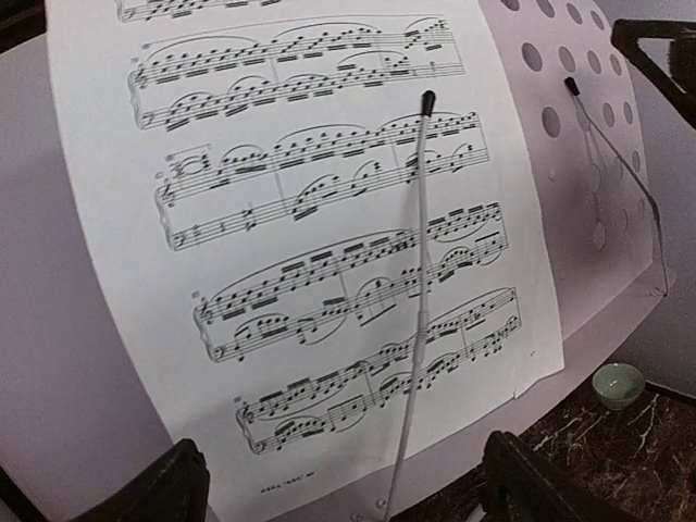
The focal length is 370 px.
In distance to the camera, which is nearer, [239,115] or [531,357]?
[239,115]

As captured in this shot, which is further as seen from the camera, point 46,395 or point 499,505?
point 46,395

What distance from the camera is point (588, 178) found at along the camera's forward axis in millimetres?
213

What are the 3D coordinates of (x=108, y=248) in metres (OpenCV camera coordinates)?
(-0.083, -0.005, 0.116)

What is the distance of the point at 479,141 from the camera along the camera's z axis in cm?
17.2

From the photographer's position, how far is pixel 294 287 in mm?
145

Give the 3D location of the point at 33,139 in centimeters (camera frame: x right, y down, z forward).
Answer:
(-11.2, -4.5, 10.0)

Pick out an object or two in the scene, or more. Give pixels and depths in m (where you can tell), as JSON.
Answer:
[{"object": "thin wire retainer", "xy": [423, 272]}, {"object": "sheet", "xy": [326, 239], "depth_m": 0.149}]

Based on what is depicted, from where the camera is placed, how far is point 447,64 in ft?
0.54

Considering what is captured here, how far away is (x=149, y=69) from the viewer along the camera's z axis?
11.5cm

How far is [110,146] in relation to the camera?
0.11 meters

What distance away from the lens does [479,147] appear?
0.564 ft

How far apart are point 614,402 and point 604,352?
1.823 ft

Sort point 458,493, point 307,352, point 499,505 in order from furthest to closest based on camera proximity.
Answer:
point 458,493
point 307,352
point 499,505

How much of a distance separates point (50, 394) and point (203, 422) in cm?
6.5

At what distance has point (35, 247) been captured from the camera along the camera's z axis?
10.5cm

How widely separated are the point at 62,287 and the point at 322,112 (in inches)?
4.81

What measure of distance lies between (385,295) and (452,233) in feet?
0.15
